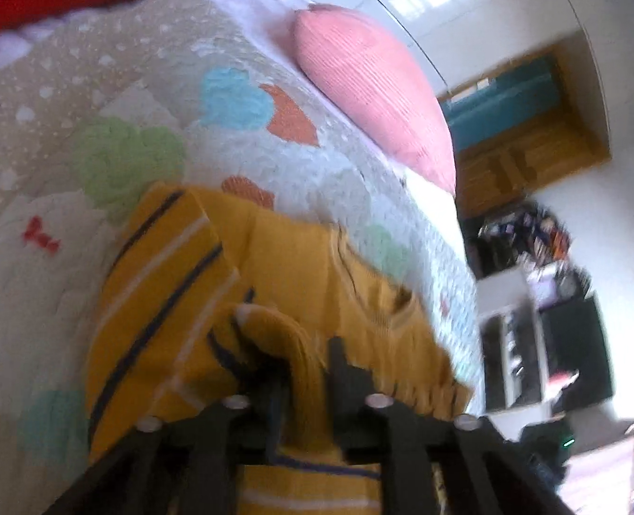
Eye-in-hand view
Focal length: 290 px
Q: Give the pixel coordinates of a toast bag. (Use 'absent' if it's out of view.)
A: absent
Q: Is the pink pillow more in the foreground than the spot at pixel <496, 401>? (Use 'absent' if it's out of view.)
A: yes
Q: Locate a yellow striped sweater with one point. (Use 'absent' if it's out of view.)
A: <169, 284>
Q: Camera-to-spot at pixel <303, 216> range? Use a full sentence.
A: The z-distance from the camera to the spot at pixel <303, 216> is 27 centimeters.
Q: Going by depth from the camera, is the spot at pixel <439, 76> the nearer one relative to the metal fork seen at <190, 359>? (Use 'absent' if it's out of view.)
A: absent
